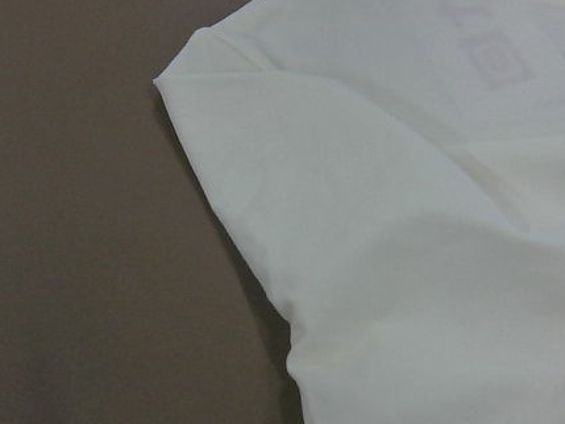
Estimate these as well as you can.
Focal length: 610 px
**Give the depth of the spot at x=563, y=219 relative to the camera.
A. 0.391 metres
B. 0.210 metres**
B

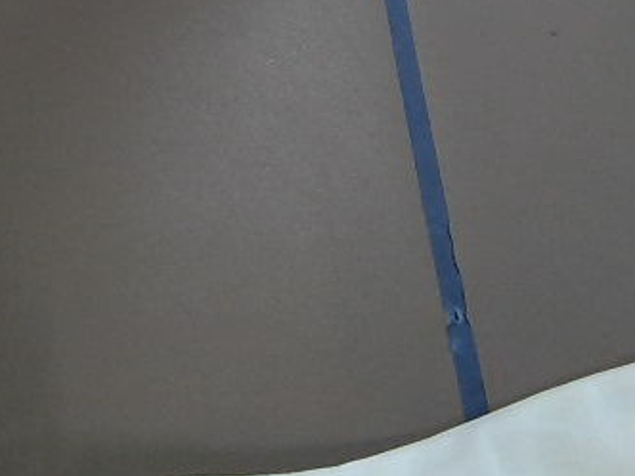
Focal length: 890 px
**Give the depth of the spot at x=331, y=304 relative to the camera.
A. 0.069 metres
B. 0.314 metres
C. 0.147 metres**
B

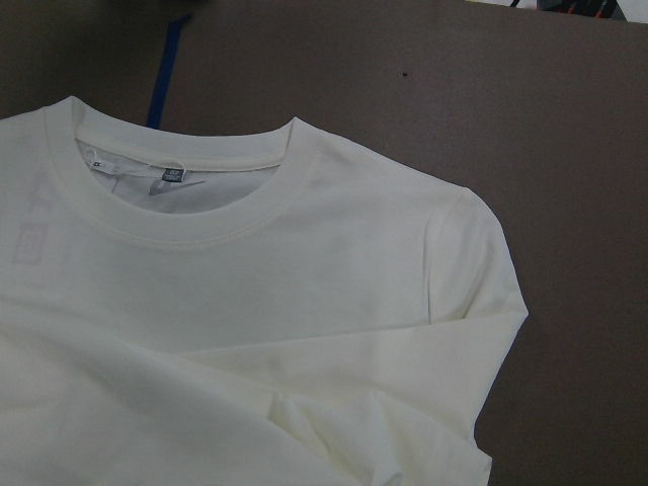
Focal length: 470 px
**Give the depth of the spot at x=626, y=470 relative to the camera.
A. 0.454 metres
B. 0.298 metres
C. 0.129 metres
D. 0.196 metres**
B

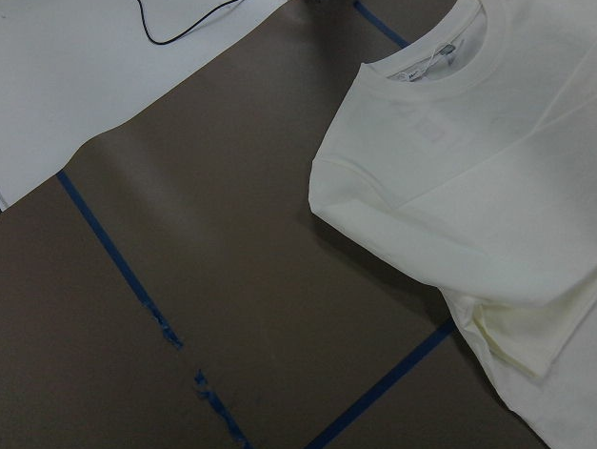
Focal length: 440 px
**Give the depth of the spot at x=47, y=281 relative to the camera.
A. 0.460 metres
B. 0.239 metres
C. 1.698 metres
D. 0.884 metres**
A

